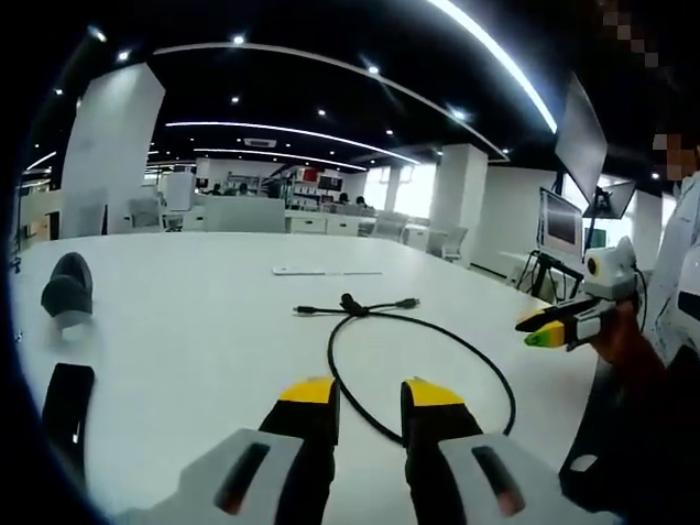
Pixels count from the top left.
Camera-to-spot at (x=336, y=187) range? 5.58 m
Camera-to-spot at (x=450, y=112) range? 2.73 m
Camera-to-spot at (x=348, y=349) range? 0.28 m
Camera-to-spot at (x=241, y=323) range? 0.30 m
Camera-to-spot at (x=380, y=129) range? 4.40 m
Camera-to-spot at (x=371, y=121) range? 4.06 m
